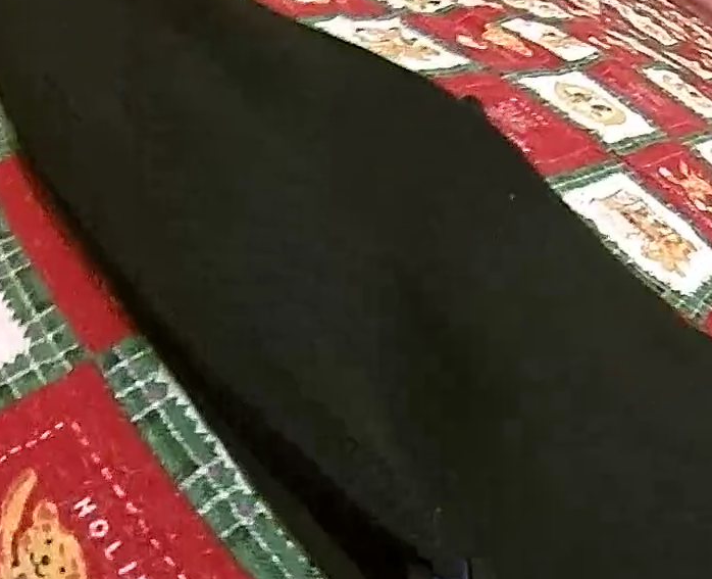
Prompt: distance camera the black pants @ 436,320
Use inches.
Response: Maybe 7 inches.

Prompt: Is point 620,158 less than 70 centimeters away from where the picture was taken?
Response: yep

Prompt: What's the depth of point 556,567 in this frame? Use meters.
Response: The camera is 0.12 meters from point 556,567.

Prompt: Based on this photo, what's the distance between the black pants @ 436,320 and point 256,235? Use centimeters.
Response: Around 5 centimeters.

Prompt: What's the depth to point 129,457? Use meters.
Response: I'd estimate 0.13 meters.

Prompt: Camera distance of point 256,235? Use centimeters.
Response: I'd estimate 17 centimeters.

